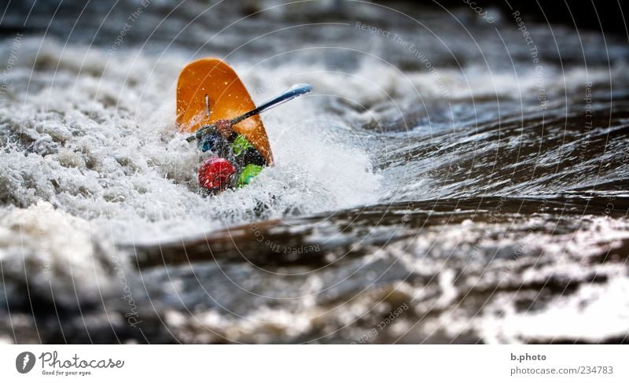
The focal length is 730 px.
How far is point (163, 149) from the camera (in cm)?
480.4
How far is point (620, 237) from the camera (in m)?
4.043
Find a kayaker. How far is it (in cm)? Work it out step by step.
Pixel: (228, 159)
Edge pixels: (224, 119), (229, 188)
Size in the image = sqrt((229 - 224)^2 + (188 - 119)^2) = 69 px
True size ≈ 44.8 cm
Depth = focal length * true size / size in the image = 730 * 44.8 / 69 = 474.0 cm
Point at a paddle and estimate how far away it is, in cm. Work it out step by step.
Pixel: (259, 109)
Edge pixels: (185, 139), (311, 86)
Size in the image = sqrt((311 - 185)^2 + (139 - 86)^2) = 137 px
True size ≈ 90.5 cm
Depth = focal length * true size / size in the image = 730 * 90.5 / 137 = 482.2 cm
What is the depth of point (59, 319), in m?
3.585
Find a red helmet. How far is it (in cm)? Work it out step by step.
Pixel: (215, 173)
Edge pixels: (199, 183), (231, 164)
Size in the image = sqrt((231 - 199)^2 + (183 - 164)^2) = 37 px
True size ≈ 23.1 cm
Depth = focal length * true size / size in the image = 730 * 23.1 / 37 = 455.8 cm
